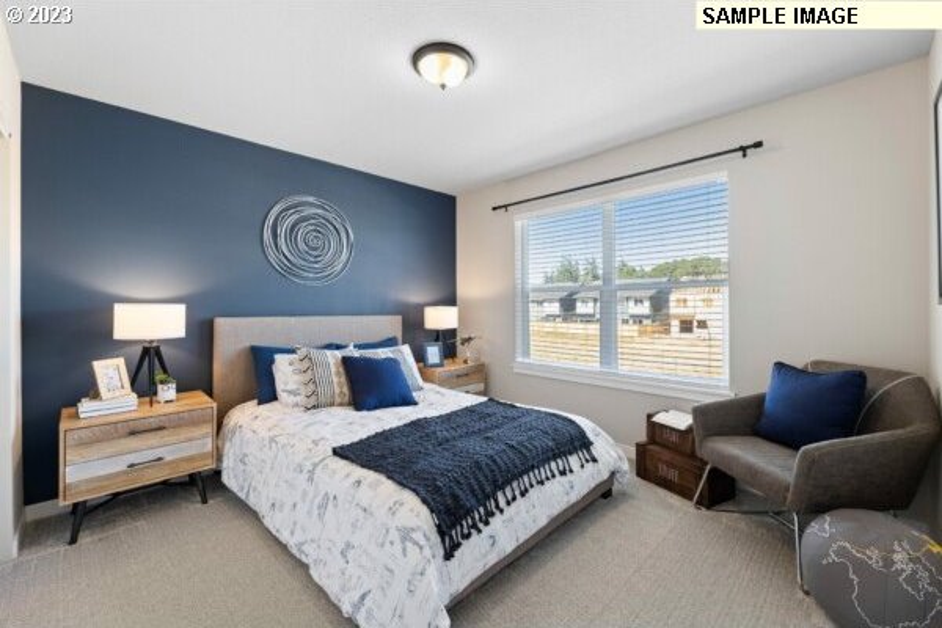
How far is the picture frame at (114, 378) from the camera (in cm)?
241.5
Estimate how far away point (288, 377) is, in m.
2.811
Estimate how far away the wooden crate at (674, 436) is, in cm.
270.9
